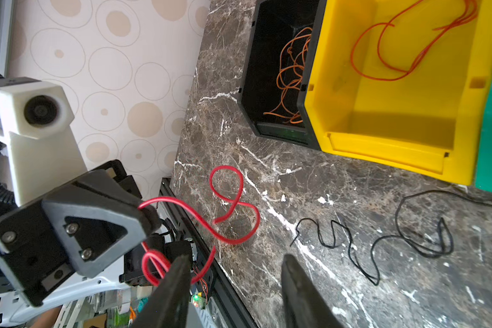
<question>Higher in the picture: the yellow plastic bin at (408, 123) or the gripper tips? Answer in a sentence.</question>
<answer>In the picture, the yellow plastic bin at (408, 123) appears higher than the gripper tips.</answer>
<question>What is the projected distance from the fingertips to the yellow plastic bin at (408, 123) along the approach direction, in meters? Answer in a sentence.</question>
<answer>The forward distance from the fingertips along the gripper's pointing direction to the yellow plastic bin at (408, 123) is 0.133 meters.</answer>
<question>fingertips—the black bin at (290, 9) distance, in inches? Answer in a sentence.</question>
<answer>Right now, the black bin at (290, 9) is 12.4 inches from the gripper tips.</answer>
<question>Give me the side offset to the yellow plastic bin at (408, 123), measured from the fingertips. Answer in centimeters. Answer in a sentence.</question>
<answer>The side offset from the fingertips to the yellow plastic bin at (408, 123) works out to 17.1 centimeters right.</answer>
